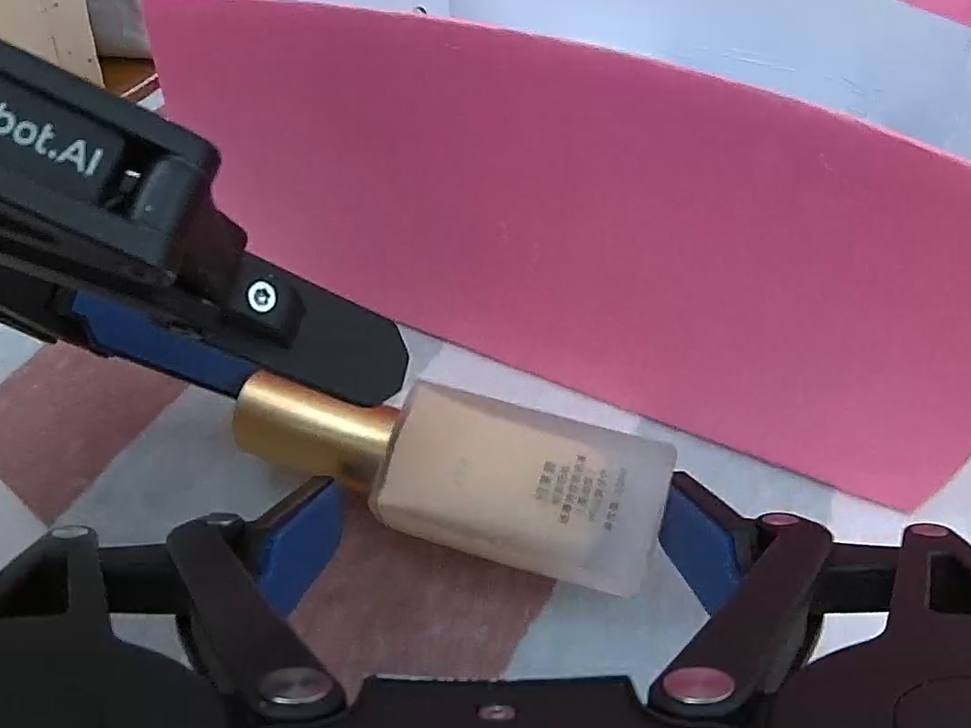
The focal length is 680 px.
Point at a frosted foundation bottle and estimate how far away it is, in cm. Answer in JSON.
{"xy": [505, 483], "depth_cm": 12.7}
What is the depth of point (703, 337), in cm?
17.2
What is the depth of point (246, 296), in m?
0.107
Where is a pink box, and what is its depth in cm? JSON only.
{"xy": [765, 193], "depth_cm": 13.7}
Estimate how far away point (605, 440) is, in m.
0.128
